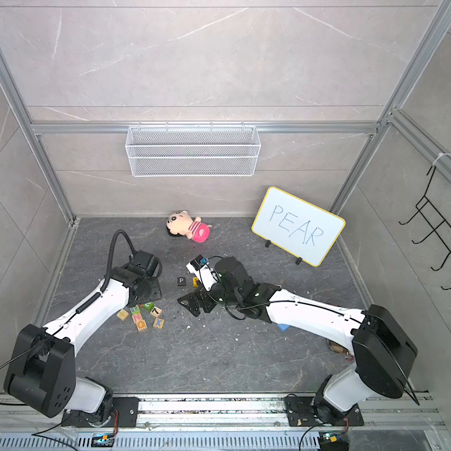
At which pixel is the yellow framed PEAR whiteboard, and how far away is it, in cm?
(311, 233), 101.9 cm
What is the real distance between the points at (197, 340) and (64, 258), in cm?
62.9
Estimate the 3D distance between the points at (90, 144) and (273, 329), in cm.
91.5
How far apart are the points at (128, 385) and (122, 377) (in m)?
0.030
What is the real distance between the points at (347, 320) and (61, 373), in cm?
48.2
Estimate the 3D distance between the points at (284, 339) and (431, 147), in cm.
68.5
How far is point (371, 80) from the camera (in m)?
0.843
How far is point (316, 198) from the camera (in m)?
1.192
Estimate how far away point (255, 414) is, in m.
0.759
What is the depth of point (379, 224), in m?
0.986
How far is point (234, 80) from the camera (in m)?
0.834
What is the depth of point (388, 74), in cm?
82.8
